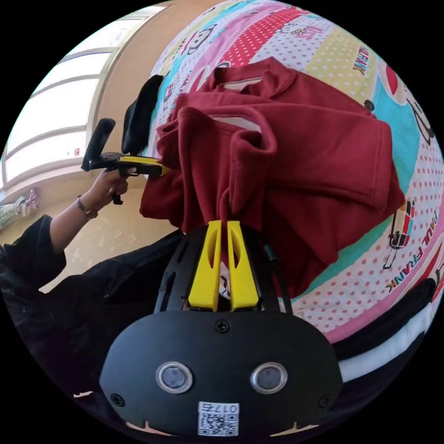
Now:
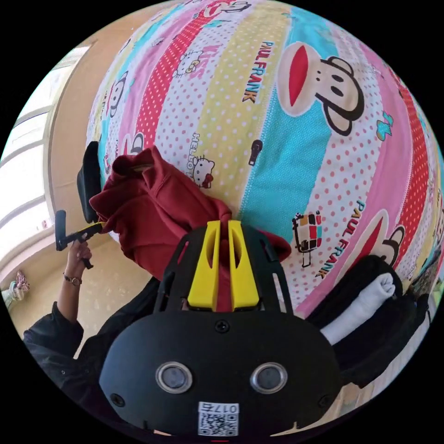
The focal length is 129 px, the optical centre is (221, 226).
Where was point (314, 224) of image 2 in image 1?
[409, 215]
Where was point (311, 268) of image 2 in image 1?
[388, 272]
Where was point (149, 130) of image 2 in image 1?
[241, 57]
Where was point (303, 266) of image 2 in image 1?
[384, 267]
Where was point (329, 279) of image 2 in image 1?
[393, 295]
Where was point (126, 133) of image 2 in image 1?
[206, 64]
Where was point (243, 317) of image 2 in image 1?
on the gripper
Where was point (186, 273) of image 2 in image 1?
on the gripper
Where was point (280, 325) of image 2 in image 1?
on the gripper
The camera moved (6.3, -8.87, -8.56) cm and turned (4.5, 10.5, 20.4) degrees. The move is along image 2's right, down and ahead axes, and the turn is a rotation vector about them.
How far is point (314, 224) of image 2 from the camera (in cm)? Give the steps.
Same point in image 1: (409, 215)
Lens distortion: too large to triangulate
Depth: about 17.7 cm
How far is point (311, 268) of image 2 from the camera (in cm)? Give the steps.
Same point in image 1: (388, 272)
Lens distortion: too large to triangulate
Depth: about 20.1 cm
